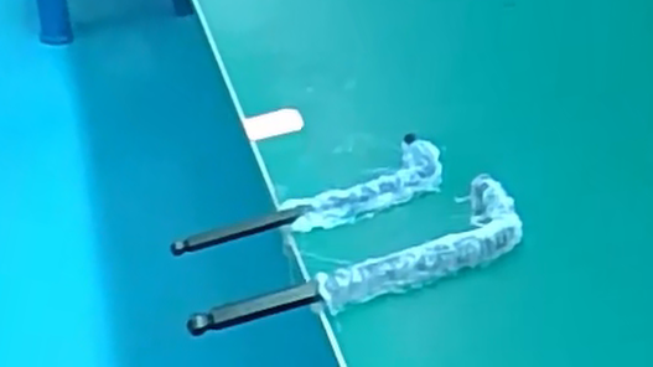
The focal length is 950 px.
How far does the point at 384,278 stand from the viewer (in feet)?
1.536

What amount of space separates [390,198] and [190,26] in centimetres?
181.2

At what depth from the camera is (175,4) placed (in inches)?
83.92

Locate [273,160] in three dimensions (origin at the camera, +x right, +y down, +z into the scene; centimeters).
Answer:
(-3.3, -1.4, 59.1)

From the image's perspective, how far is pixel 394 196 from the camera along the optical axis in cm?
52.0

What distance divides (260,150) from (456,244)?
0.163m

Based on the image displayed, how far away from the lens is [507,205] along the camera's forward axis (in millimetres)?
497

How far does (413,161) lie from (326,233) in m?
0.068

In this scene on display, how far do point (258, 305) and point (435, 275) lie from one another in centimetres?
8.9

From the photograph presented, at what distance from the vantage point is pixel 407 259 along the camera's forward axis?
470 millimetres

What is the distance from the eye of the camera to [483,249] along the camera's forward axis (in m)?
0.477

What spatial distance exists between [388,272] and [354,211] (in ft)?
0.185

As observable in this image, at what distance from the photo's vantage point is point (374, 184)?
0.522 meters

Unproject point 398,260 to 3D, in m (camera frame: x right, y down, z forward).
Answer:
(0.036, 0.038, 0.469)

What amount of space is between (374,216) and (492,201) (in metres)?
0.064

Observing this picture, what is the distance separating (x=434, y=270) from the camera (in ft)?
1.551

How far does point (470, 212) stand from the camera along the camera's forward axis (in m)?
0.511

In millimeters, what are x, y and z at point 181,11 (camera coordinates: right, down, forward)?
(-332, -393, 2180)
